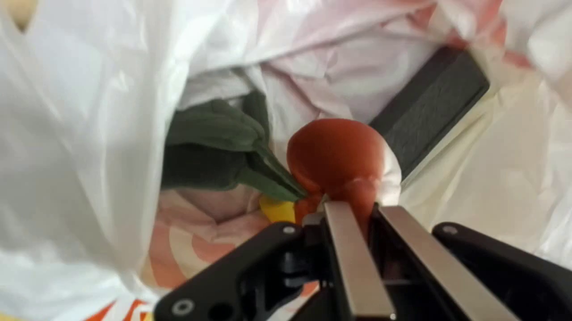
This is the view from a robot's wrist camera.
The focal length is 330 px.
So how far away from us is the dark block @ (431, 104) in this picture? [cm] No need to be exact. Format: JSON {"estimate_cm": 30}
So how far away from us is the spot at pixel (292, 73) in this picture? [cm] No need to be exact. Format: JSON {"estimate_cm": 25}
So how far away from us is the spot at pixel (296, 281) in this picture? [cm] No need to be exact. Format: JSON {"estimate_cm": 12}
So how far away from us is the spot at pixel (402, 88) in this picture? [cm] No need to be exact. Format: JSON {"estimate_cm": 30}
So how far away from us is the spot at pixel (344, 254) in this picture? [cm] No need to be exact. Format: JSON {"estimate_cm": 10}
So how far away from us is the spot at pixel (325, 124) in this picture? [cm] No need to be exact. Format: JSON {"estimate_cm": 15}
